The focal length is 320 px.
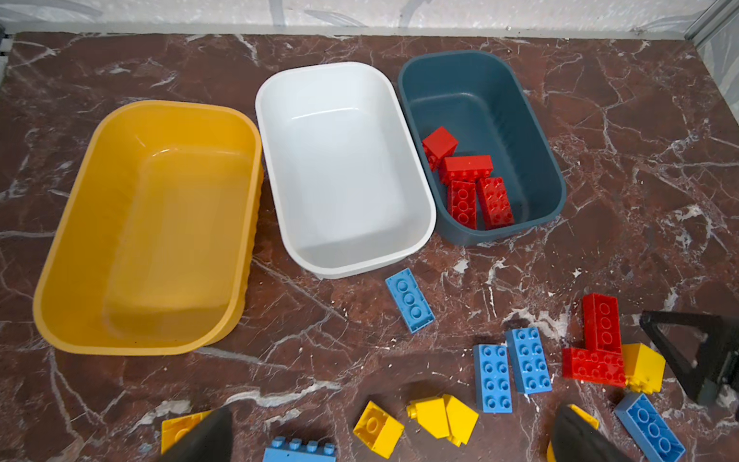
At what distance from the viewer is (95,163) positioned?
346 millimetres

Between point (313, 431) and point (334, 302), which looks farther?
point (334, 302)

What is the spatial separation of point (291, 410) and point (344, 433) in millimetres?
58

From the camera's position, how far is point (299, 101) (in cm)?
43.2

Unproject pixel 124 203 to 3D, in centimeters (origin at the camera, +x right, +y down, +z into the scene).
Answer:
(-27.1, -2.8, 38.2)

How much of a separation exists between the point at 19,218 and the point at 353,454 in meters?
0.433

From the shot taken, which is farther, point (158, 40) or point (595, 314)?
point (158, 40)

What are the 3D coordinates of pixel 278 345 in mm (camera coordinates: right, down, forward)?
(-96, 116, 349)

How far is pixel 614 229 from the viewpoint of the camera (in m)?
0.431

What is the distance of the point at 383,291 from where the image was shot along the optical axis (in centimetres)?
37.8

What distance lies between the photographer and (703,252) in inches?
16.83

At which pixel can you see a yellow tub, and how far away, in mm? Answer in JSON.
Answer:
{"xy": [167, 217], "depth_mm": 389}

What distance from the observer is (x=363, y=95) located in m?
0.441

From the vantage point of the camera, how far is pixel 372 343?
0.355 m

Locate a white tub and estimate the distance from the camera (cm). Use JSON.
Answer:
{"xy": [341, 167], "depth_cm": 43.0}

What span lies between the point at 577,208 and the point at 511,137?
0.133 metres

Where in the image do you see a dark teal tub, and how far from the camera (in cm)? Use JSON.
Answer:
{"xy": [471, 97], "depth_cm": 48.6}

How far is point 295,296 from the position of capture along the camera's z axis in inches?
14.53

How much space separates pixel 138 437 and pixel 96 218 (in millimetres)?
205
